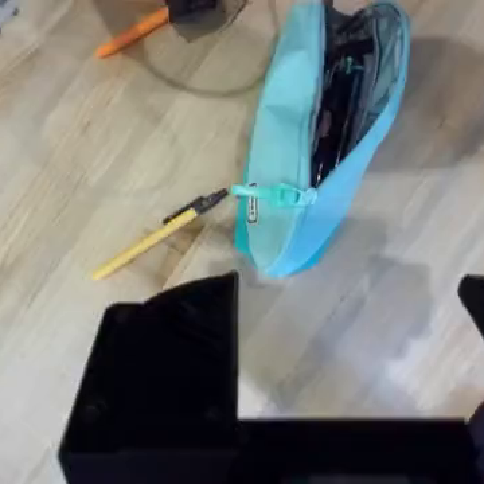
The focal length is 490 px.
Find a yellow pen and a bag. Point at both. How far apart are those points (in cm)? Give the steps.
Yellow pen: at (203, 203), depth ≈ 43.9 cm
Bag: at (338, 73), depth ≈ 40.6 cm
Gap in the image plane ≈ 15.5 cm
Depth gap = 43.9 − 40.6 = 3.3 cm
Total distance = √(gap in the image plane² + depth gap²) = √(15.5² + 3.3²) = 15.8 cm
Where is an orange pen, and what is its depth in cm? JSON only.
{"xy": [155, 20], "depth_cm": 45.4}
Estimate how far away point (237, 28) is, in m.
0.454
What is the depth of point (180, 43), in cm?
45.7
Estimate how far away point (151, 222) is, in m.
0.451
